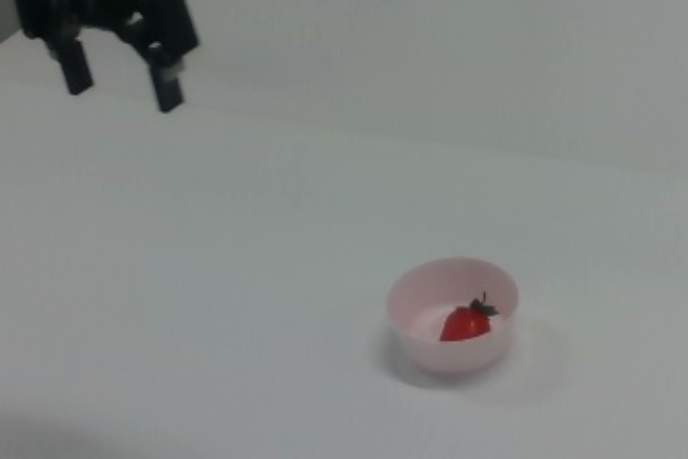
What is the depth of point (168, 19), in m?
0.846
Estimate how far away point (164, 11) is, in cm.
84.3
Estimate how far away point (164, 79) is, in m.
0.881
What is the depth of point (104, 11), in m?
0.862
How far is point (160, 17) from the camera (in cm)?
84.1
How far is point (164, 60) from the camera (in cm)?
87.0
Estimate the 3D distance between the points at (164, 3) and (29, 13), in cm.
13.4
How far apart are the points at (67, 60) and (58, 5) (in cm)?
5.8
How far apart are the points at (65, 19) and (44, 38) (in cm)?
4.9
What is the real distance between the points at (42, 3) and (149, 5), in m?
0.124
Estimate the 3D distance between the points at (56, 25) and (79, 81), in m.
0.057
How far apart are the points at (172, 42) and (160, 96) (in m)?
0.051
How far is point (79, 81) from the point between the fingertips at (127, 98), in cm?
4.5
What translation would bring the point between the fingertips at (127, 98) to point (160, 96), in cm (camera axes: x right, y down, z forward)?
3.0, 0.2, -4.0
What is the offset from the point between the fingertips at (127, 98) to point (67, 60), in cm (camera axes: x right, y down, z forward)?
-4.5, -2.8, 0.4
